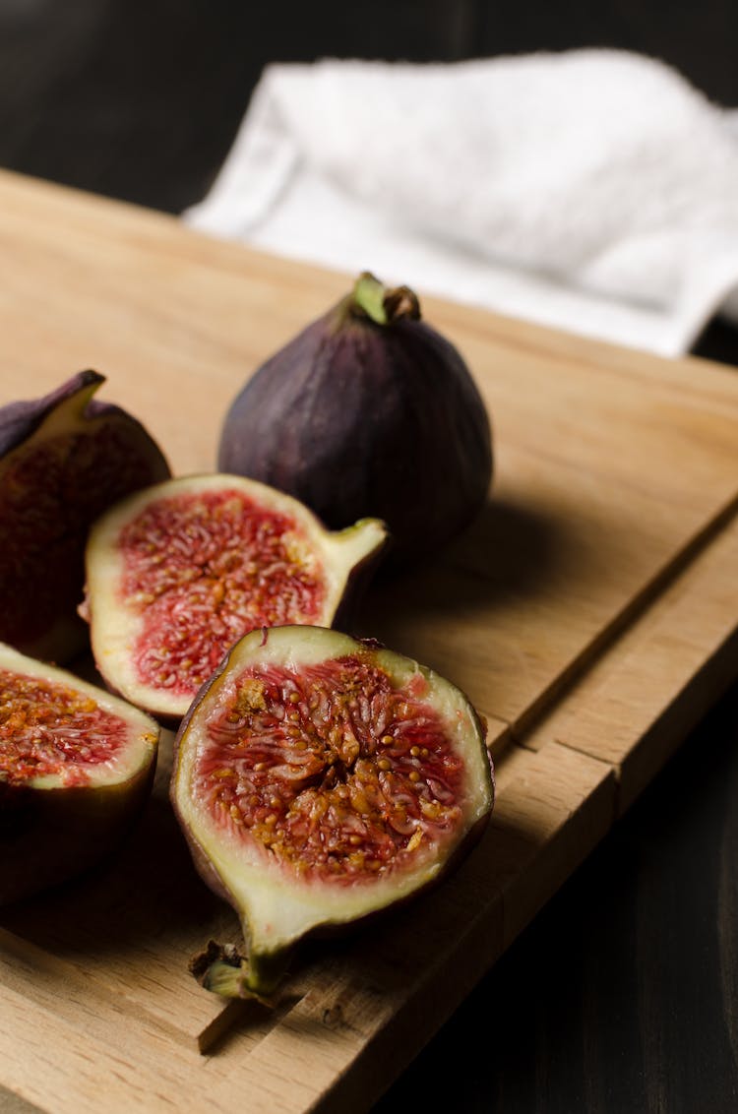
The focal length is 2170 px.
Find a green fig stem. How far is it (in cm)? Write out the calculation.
Location: (237, 972)
Opposite edges: (189, 963), (280, 980)
Span in pixels = sqrt((280 - 189)^2 + (980 - 963)^2) = 93 px
Physical span: about 1.3 cm
Distance from the camera = focal length * physical span / span in pixels = 2170 * 1.3 / 93 = 30.3 cm
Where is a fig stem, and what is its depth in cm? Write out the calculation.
Location: (383, 301)
Opposite edges: (353, 291), (420, 313)
Span in pixels = sqrt((420 - 353)^2 + (313 - 291)^2) = 71 px
Physical span: about 1.3 cm
Distance from the camera = focal length * physical span / span in pixels = 2170 * 1.3 / 71 = 39.7 cm
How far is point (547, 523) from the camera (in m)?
0.452
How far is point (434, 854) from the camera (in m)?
0.320
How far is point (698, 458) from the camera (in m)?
0.475
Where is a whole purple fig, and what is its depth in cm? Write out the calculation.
Location: (367, 422)
Opposite edges: (268, 362), (485, 494)
Span in pixels = sqrt((485 - 268)^2 + (494 - 362)^2) = 254 px
Physical span: about 4.7 cm
Distance from the camera = focal length * physical span / span in pixels = 2170 * 4.7 / 254 = 40.2 cm
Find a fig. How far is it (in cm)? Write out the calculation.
Location: (321, 790)
Opposite edges: (204, 984), (400, 656)
Span in pixels = sqrt((400 - 204)^2 + (984 - 656)^2) = 382 px
Physical span: about 5.8 cm
Distance from the camera = focal length * physical span / span in pixels = 2170 * 5.8 / 382 = 32.9 cm
